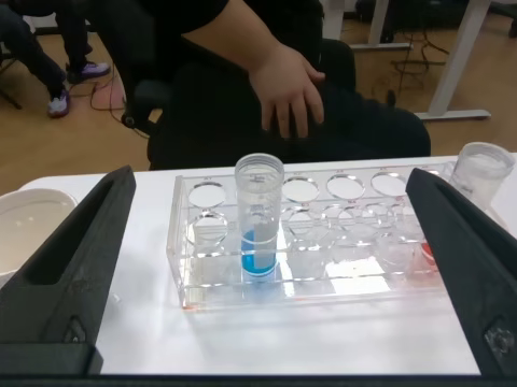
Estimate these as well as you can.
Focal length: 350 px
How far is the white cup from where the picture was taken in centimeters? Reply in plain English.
Close to 23.8 centimeters.

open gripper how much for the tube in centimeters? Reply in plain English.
I'd estimate 2.7 centimeters.

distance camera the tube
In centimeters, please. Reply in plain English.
That's 22.7 centimeters.

